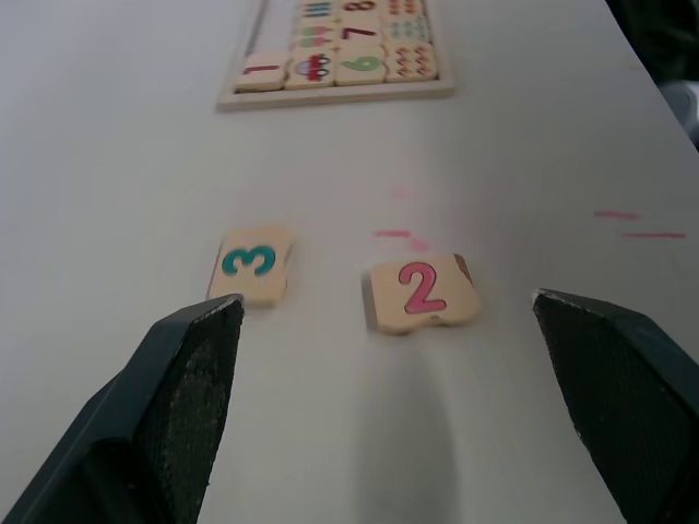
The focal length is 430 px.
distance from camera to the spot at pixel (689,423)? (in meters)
Around 0.058 meters.

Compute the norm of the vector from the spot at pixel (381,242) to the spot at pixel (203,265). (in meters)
Roughly 0.080 meters in a straight line.

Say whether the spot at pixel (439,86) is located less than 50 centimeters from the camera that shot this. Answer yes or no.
yes

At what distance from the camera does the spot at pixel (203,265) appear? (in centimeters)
The camera is 19.2 centimeters from the spot at pixel (203,265).

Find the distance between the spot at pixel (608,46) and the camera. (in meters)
0.244 meters, roughly.

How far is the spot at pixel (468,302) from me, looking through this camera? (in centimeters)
Depth: 16.1 centimeters.

